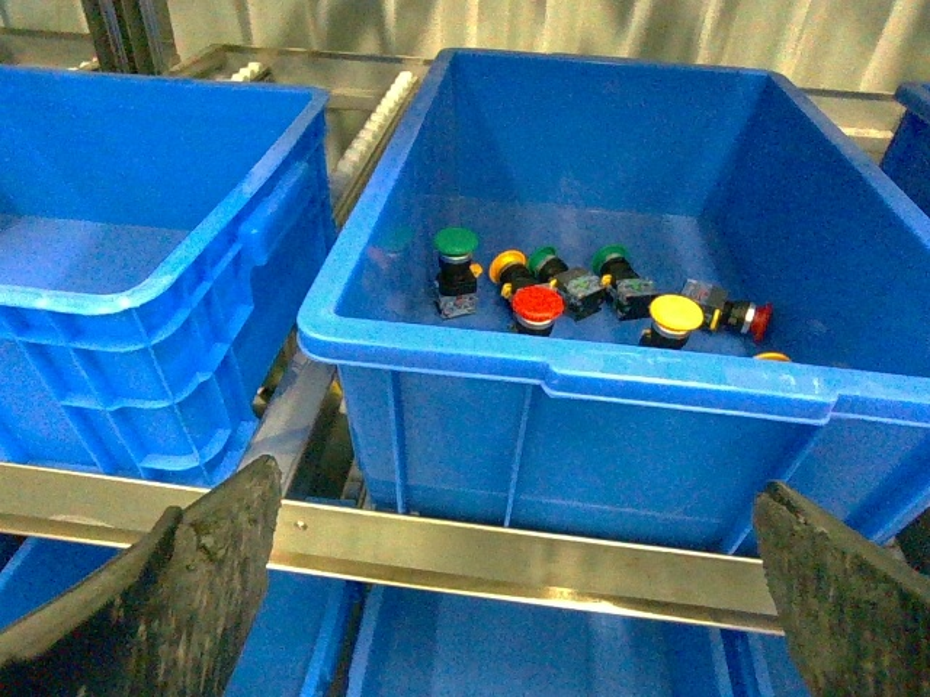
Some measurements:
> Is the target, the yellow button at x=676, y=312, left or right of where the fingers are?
right
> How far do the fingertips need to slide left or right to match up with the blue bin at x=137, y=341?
left: 7 inches
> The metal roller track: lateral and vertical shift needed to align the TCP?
left: 0 inches; down: 8 inches
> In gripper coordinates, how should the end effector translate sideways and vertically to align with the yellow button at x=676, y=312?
right: 7 inches; down: 6 inches
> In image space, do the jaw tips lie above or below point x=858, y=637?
above
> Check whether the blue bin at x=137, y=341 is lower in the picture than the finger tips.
no
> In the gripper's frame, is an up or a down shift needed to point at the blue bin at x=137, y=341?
down
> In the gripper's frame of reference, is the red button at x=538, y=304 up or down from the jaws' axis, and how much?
down: 6 inches
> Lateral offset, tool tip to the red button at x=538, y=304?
right: 2 inches
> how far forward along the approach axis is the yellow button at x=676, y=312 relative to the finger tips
14 inches
